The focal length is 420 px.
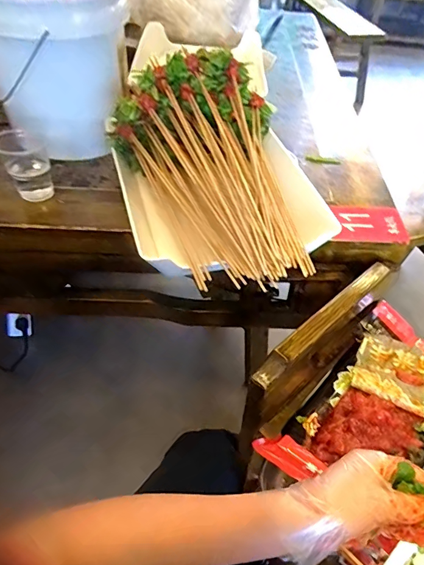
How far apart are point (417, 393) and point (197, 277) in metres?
0.305

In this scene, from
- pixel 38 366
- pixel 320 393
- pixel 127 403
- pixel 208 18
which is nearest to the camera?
pixel 320 393

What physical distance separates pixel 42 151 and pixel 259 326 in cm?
42.4

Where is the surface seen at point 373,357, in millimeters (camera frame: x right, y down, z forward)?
(218, 102, 532)

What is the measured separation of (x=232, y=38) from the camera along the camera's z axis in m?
1.048

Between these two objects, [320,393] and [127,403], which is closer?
[320,393]

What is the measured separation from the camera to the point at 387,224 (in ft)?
1.942

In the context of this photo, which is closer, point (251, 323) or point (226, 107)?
point (226, 107)

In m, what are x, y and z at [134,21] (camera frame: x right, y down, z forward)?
(-0.184, -0.637, 1.193)

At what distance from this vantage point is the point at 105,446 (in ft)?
3.838

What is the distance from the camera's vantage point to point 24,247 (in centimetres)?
67.9

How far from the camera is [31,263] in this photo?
28.10 inches

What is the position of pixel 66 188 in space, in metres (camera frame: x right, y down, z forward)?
(-0.218, -0.135, 0.697)

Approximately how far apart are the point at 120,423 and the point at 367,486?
41.22 inches

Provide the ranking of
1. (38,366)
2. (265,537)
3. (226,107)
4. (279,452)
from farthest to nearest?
(38,366)
(226,107)
(279,452)
(265,537)

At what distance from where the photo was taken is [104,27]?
649 millimetres

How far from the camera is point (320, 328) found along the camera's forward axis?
0.469 metres

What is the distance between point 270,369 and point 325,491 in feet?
0.531

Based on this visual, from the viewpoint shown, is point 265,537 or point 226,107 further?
point 226,107

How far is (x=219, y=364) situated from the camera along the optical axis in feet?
4.058

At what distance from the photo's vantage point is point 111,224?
614mm

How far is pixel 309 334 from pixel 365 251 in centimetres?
19.2

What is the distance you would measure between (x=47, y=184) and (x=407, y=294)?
1.280 m
